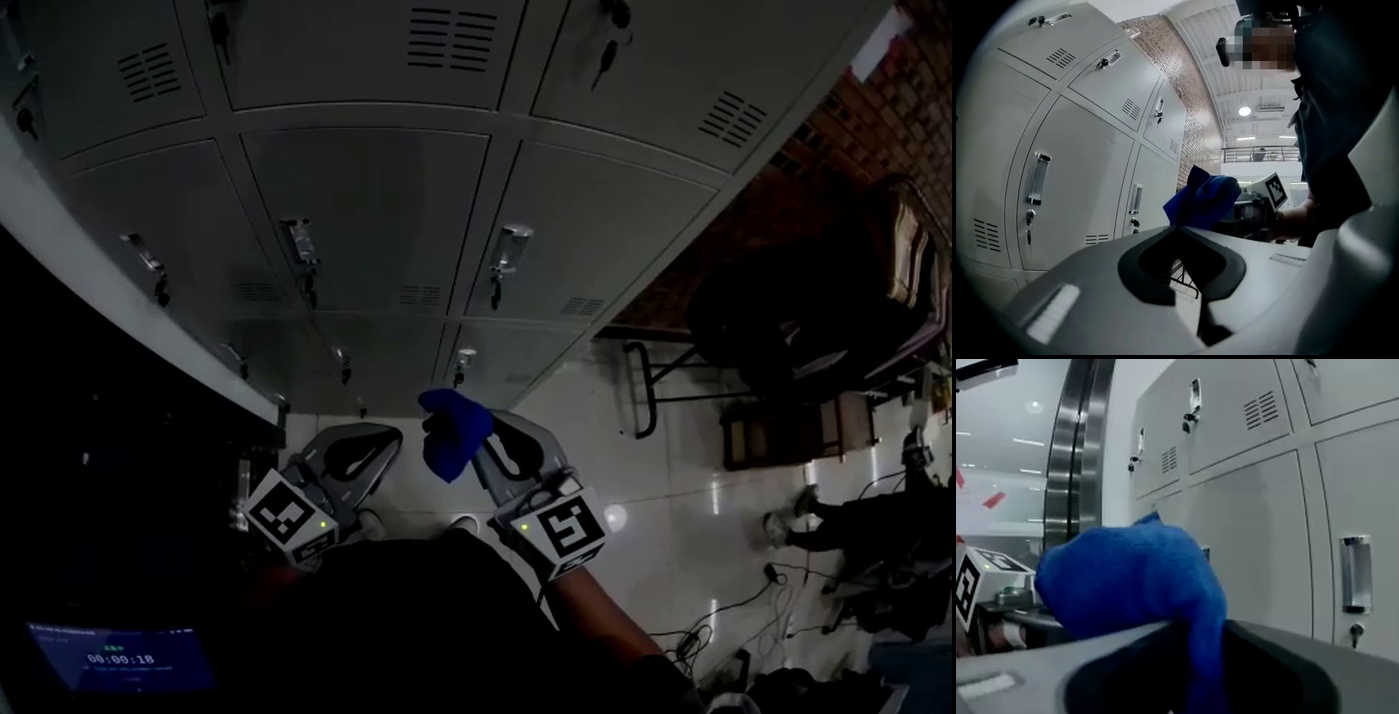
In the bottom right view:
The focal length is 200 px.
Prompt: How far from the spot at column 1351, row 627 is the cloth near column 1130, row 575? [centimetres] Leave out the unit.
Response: 30.3

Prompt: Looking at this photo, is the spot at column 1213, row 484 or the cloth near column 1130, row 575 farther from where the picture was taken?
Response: spot at column 1213, row 484

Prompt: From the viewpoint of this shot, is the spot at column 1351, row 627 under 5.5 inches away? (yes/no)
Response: No

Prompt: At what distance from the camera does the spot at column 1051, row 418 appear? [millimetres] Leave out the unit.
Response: 770

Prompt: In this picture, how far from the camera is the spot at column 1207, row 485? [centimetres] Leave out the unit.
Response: 43.2

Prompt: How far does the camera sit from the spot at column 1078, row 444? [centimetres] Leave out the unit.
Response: 78.4

